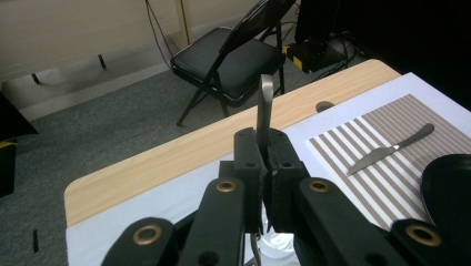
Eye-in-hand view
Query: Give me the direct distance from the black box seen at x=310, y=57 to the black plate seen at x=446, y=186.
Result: 1427mm
